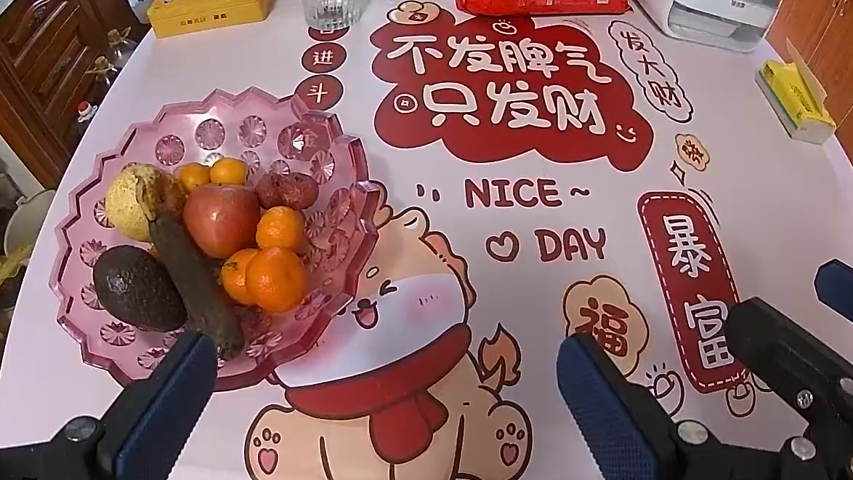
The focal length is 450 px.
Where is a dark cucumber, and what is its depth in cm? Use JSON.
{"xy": [212, 317], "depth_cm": 28.6}
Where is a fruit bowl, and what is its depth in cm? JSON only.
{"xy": [273, 133], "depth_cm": 39.6}
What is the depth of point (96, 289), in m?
0.28
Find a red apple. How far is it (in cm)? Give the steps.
Pixel: (221, 215)
Opposite edges: (218, 258), (223, 185)
Apparent size = √((223 − 218)² + (258 − 185)²) = 73 px
True size ≈ 5.8 cm
Depth = focal length × true size ÷ apparent size = 450 × 5.8 ÷ 73 = 35.8 cm
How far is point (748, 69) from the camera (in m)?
0.54
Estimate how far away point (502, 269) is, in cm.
36.4
